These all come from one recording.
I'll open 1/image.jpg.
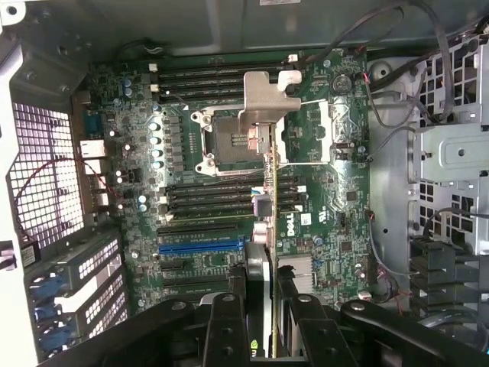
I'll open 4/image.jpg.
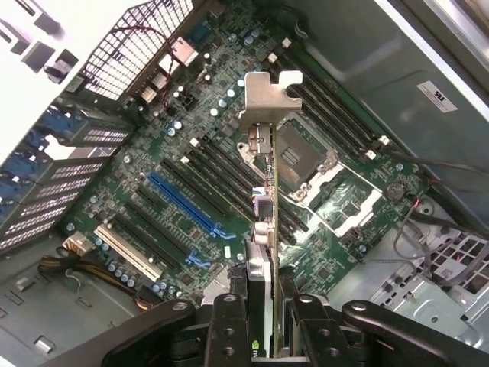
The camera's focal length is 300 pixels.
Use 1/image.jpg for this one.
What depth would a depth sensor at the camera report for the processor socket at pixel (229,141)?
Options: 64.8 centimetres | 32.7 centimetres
32.7 centimetres
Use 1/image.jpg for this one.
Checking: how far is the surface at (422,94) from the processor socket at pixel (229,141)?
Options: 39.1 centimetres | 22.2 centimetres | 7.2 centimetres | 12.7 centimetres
22.2 centimetres
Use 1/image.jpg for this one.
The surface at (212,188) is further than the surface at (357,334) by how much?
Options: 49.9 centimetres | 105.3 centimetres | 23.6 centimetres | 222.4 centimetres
23.6 centimetres
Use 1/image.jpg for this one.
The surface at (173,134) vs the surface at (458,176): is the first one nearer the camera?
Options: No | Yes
No
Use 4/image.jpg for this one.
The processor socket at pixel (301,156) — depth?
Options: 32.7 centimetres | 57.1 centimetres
32.7 centimetres
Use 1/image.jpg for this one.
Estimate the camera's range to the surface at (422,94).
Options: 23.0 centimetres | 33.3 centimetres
33.3 centimetres
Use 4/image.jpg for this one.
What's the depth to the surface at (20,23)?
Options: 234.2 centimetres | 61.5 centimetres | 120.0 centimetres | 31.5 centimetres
31.5 centimetres
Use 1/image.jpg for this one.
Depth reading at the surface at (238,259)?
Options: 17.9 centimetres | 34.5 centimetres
34.5 centimetres
